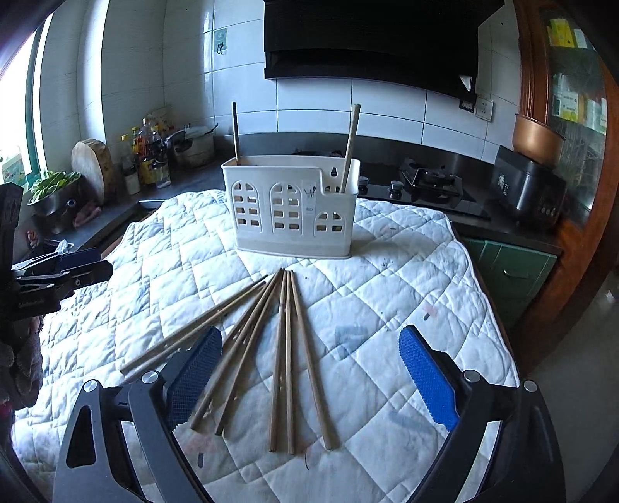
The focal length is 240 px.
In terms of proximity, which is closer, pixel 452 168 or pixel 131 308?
pixel 131 308

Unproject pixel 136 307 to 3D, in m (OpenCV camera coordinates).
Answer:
(-0.250, 0.063, 0.278)

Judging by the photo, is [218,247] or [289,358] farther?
[218,247]

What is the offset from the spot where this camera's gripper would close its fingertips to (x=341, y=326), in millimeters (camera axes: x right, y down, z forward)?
(37, 37, 142)

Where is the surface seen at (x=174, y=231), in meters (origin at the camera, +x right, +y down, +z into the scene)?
(-0.286, -0.069, 0.451)

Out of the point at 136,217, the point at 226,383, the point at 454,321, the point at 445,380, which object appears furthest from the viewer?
the point at 136,217

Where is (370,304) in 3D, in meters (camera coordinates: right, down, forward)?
(0.079, 0.053, 0.298)

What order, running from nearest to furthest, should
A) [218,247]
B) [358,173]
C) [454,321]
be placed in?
[454,321] < [358,173] < [218,247]

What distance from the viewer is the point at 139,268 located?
13.73 inches

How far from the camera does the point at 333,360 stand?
23.6cm

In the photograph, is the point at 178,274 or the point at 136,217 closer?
the point at 178,274

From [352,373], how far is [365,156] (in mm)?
971

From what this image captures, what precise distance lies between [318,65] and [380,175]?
1.743ft

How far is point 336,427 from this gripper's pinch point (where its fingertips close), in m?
0.122

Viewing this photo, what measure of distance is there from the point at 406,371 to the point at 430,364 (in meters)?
0.168

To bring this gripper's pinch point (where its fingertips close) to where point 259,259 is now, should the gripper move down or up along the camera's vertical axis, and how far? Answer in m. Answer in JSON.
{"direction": "up", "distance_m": 0.044}

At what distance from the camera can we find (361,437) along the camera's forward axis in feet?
0.548

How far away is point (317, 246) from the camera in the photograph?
0.364m

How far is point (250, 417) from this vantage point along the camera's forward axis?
181 millimetres

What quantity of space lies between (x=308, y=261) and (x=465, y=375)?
313 millimetres

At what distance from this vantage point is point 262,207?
13.15 inches

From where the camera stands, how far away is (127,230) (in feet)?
1.437

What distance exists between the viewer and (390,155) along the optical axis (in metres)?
0.937

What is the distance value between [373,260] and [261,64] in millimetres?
1034

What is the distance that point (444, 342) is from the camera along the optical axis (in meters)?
0.243

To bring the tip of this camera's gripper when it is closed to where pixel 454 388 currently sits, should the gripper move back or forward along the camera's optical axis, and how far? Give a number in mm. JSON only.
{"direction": "back", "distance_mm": 69}

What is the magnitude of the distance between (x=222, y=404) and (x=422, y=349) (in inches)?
7.57
